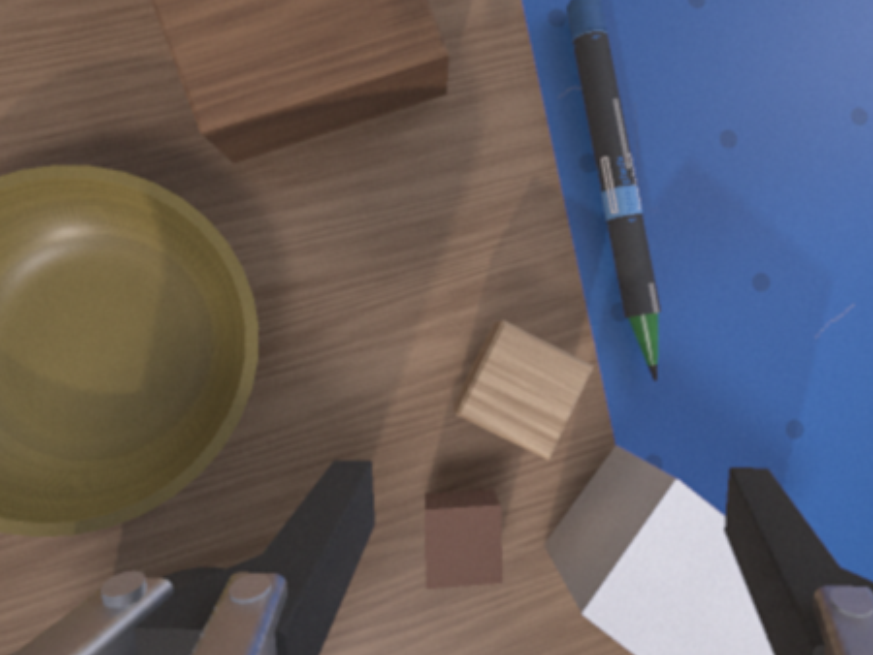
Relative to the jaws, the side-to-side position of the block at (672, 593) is 0.026 meters right.
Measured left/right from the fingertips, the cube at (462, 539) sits 0.022 meters left.
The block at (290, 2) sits 0.131 meters from the gripper's fingertips.
